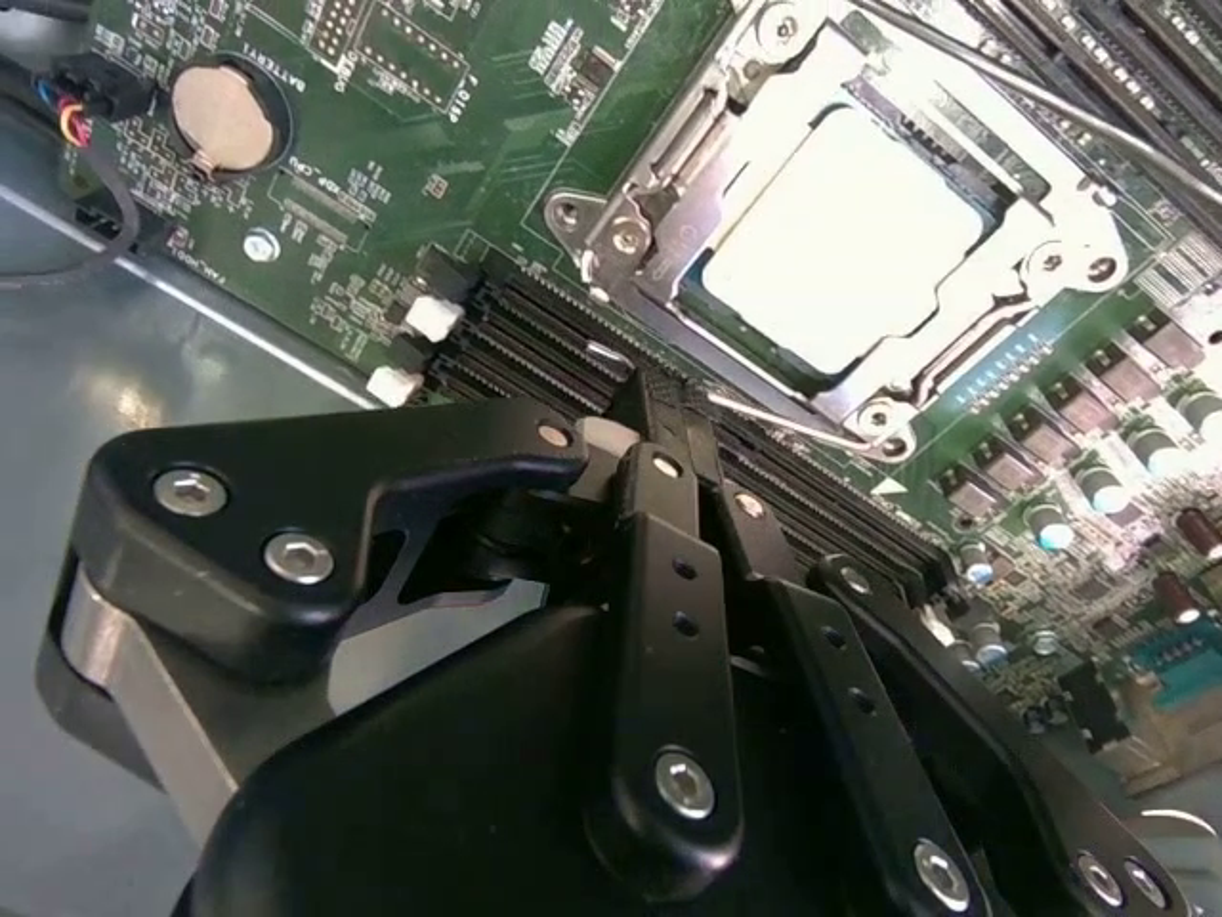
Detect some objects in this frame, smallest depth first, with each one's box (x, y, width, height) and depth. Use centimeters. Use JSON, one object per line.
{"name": "black memory slot", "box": [1077, 4, 145, 155], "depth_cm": 12.8}
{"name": "black memory slot", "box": [968, 0, 254, 239], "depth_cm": 13.1}
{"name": "black cable connector", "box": [44, 52, 111, 70], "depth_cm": 14.1}
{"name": "cylindrical capacitor", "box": [1176, 392, 46, 51], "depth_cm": 16.2}
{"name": "cylindrical capacitor", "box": [1127, 428, 59, 50], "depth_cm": 16.6}
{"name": "cylindrical capacitor", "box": [1075, 466, 55, 50], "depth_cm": 17.3}
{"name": "green motherboard", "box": [94, 0, 1128, 711], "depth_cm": 17.5}
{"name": "cylindrical capacitor", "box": [1174, 508, 48, 52], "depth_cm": 17.9}
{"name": "cylindrical capacitor", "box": [1025, 504, 50, 46], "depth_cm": 18.1}
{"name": "cylindrical capacitor", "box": [959, 541, 36, 45], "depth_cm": 19.0}
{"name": "cylindrical capacitor", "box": [1153, 571, 48, 54], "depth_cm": 19.1}
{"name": "cylindrical capacitor", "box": [968, 621, 40, 46], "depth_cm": 20.7}
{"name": "cylindrical capacitor", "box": [1031, 629, 29, 28], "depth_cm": 21.1}
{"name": "cylindrical capacitor", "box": [1043, 695, 28, 31], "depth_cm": 22.6}
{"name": "cylindrical capacitor", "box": [1022, 707, 26, 29], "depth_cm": 22.9}

